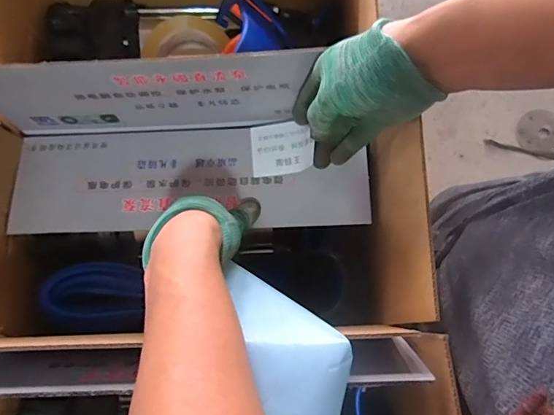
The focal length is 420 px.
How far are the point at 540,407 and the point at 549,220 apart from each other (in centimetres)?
16.7

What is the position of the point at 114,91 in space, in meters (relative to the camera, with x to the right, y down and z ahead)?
(-0.160, -0.115, 0.421)

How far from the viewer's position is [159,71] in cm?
39.0

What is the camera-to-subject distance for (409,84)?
0.308m

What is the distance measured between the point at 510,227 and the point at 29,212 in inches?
18.35

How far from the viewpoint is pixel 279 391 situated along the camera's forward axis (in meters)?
0.285

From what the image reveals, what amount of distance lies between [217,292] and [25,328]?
0.286 meters

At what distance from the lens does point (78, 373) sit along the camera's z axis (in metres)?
0.352

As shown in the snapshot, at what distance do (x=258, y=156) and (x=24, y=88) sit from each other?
0.236 m

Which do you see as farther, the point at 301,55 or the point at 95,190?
the point at 95,190

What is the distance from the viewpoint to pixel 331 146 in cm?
41.8

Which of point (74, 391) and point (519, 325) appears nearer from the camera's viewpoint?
point (519, 325)

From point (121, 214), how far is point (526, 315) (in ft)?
1.263

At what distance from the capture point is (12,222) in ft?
1.502

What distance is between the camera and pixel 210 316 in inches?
10.49

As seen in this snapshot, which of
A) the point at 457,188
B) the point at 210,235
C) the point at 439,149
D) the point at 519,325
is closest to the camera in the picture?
the point at 519,325

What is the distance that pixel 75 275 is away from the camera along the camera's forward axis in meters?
0.473

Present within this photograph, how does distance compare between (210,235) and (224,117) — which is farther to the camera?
(224,117)

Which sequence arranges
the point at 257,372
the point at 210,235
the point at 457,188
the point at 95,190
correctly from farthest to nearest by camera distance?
the point at 457,188 > the point at 95,190 > the point at 210,235 > the point at 257,372

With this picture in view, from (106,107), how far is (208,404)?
1.113 ft

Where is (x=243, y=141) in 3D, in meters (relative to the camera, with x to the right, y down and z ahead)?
(-0.038, -0.075, 0.480)

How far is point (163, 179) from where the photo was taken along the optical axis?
18.54 inches

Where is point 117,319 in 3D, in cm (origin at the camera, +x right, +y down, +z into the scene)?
(-18.0, 12.6, 48.1)
